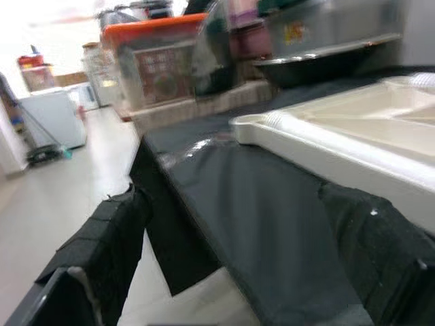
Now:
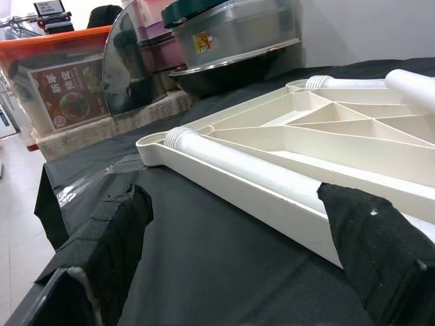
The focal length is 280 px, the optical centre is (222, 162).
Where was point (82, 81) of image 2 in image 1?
[174, 64]
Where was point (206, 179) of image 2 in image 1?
[308, 159]
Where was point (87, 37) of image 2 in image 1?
[183, 23]
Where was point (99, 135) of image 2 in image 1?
[182, 115]
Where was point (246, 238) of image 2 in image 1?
hidden
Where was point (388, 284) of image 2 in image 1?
on the gripper
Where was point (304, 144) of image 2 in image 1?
[412, 138]
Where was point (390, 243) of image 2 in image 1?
on the gripper
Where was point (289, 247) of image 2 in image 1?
hidden
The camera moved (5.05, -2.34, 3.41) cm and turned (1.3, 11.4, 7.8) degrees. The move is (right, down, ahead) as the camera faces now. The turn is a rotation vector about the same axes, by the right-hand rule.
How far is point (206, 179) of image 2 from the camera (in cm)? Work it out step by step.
In image 1: (308, 159)
Lens distortion: small
With the camera's turn undone = (308, 159) rotated by (-1.3, -11.4, -7.8) degrees = (249, 158)
Parallax in x = 249 - 206 = 43 px
Pixels from centre = 249 - 222 = 27 px
Depth = (focal length * move right - pixels from centre * move ahead) / parallax = (280 * 5.05 - 27 * 3.41) / 43 = (1414 - 92.07) / 43 = 1321.93 / 43 = 30.7 cm
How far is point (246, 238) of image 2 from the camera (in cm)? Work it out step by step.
In image 1: hidden, so can't triangulate
Depth by eye ~ 22.5 cm
